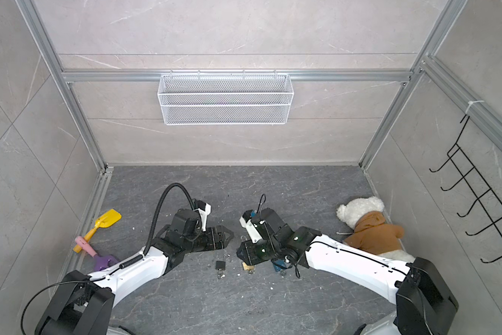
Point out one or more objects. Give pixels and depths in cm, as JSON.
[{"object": "yellow toy shovel", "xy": [112, 216], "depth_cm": 105.6}, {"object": "white wire mesh basket", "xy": [181, 103], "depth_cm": 95.6}, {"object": "black wire hook rack", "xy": [488, 225], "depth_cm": 66.5}]
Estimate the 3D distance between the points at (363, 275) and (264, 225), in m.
0.237
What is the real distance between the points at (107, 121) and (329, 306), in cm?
103.9
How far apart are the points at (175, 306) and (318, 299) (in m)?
0.447
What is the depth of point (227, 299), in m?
0.862
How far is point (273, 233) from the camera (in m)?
0.651
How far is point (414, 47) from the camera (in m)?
0.884
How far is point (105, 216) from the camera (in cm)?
104.7
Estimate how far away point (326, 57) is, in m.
0.906
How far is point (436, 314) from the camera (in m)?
0.453
